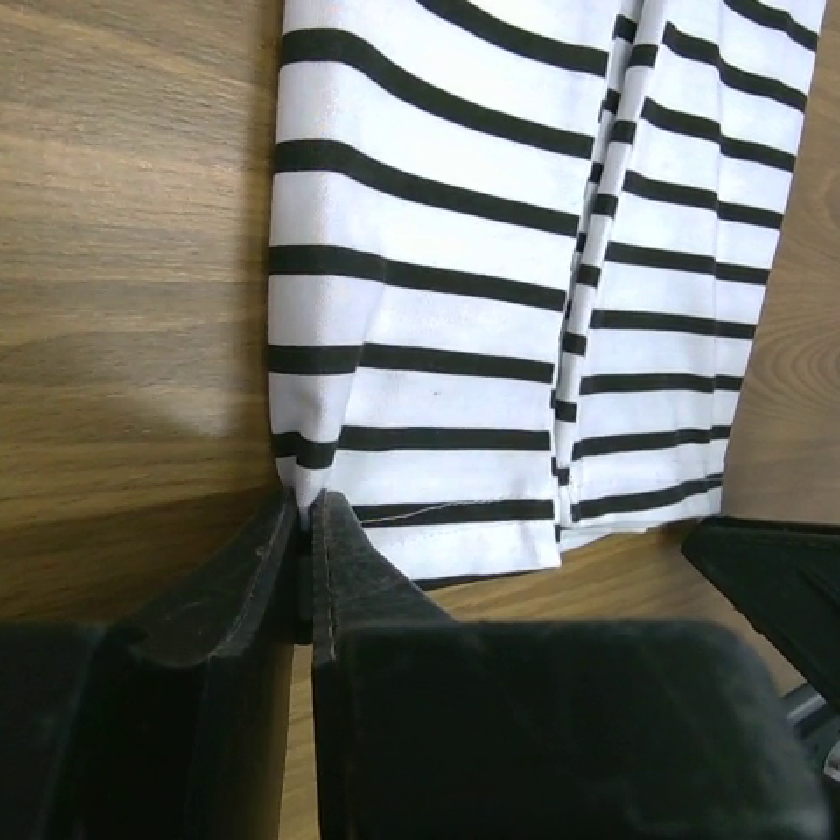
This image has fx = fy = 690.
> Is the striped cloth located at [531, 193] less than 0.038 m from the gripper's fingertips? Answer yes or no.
No.
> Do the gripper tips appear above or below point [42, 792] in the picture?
Above.
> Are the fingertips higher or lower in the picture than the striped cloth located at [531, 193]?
Lower.
